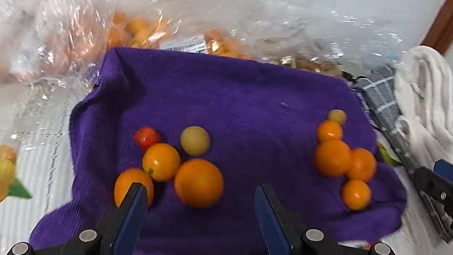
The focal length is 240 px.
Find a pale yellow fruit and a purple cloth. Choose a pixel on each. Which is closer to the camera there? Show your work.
Pale yellow fruit: pixel (195, 138), depth ≈ 21.5 cm
Purple cloth: pixel (260, 113), depth ≈ 28.1 cm
Compare the depths: 21.5 < 28.1
Closer: pale yellow fruit
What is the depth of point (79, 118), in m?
0.20
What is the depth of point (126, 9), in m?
0.31
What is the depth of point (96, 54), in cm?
23.8
